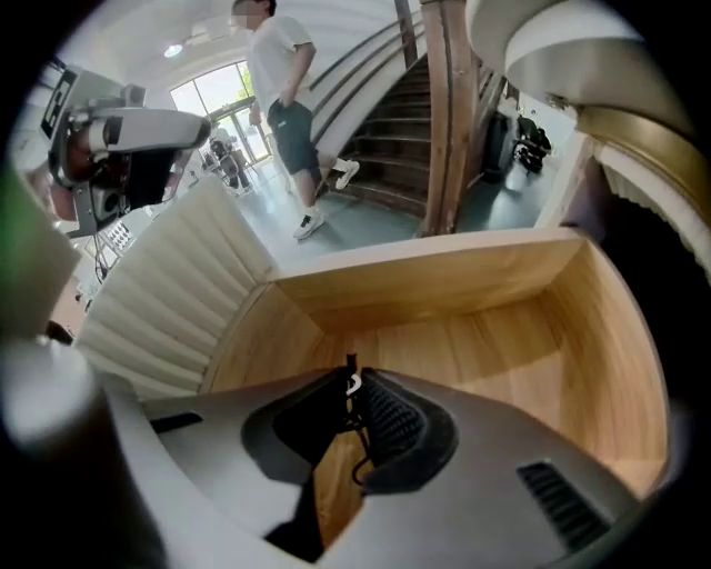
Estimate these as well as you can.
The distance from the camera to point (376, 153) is 1.36 m.
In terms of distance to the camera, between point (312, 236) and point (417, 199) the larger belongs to point (312, 236).
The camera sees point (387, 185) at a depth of 1.24 m.
